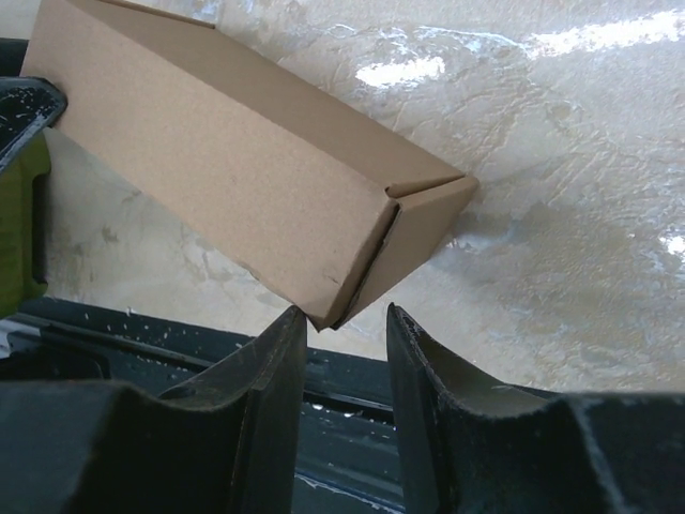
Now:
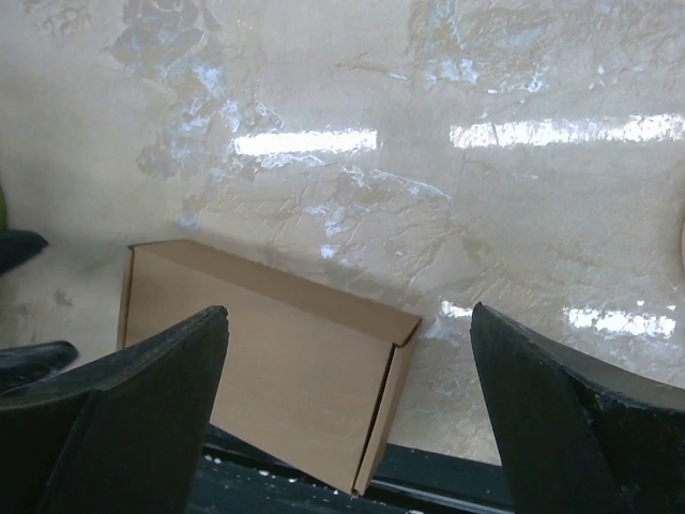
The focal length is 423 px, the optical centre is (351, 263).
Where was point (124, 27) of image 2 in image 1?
out of view
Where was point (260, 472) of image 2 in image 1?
[314, 406]
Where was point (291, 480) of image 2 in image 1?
[347, 414]
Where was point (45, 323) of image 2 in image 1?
[98, 262]
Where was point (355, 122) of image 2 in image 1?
out of view
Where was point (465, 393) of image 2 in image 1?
[550, 311]
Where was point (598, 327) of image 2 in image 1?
out of view
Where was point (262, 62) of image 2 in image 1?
out of view
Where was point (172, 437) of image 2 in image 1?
on the gripper
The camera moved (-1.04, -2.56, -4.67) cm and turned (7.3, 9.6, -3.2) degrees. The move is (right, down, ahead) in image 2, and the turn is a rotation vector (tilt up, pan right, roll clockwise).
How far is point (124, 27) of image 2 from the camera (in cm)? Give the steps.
Match in image 1: out of view, so can't triangulate
Depth ≈ 30.4 cm
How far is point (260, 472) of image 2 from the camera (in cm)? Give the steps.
Match in image 1: (314, 406)
Lens distortion: small
Without the rotation = (314, 406) rotated by (-7.3, -9.6, 3.2) degrees = (226, 470)
Disparity in x = 226 - 260 = -34 px
Pixels from centre = 226 - 351 = -125 px
Depth = (focal length × move right - pixels from centre × move ahead) / disparity = (423 × (-1.04) - (-125) × (-4.67)) / (-34) = (-439.92 - 583.75) / (-34) = -1023.67 / (-34) = 30.1 cm
